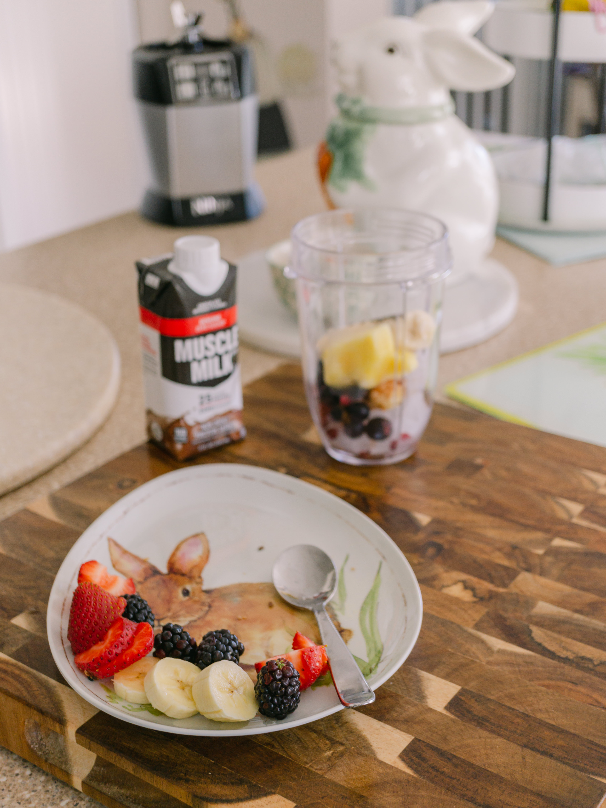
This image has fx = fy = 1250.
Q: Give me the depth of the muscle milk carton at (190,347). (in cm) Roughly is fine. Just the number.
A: 91
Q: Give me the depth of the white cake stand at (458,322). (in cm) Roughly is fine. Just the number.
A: 115
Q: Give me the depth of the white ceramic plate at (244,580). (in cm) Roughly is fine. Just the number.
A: 83
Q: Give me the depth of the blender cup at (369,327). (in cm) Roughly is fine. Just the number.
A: 91
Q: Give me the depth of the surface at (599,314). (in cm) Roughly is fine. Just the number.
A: 119
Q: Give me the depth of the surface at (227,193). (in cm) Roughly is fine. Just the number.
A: 141
